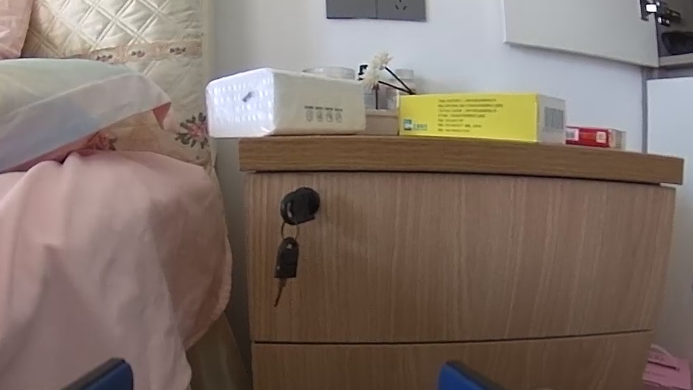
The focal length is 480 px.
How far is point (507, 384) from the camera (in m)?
0.395
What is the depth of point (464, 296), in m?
0.380
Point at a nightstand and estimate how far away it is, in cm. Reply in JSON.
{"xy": [520, 261], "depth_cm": 36.9}
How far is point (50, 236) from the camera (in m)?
0.268
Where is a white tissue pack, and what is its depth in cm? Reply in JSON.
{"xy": [265, 101], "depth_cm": 40.4}
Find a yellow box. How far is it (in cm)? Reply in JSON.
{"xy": [534, 119], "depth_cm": 33.2}
